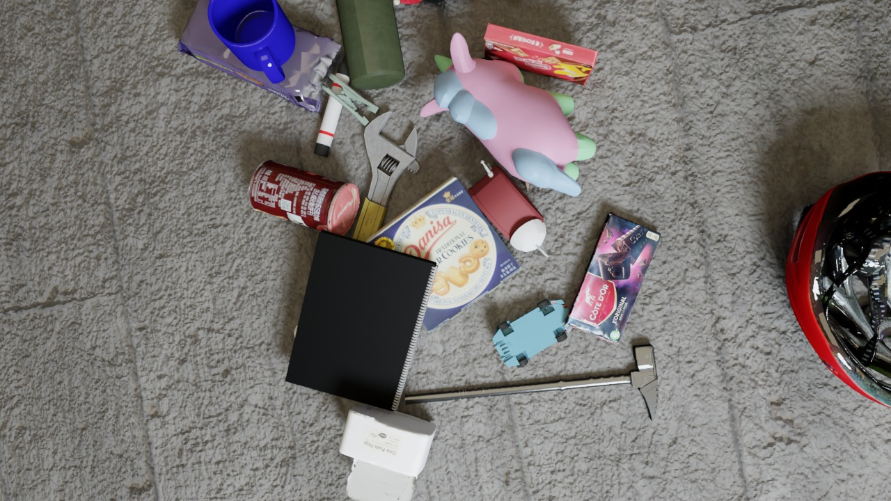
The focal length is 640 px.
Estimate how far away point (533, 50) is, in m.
0.770
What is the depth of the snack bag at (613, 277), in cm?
80.7
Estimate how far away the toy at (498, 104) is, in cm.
75.0
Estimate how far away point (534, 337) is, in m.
0.804
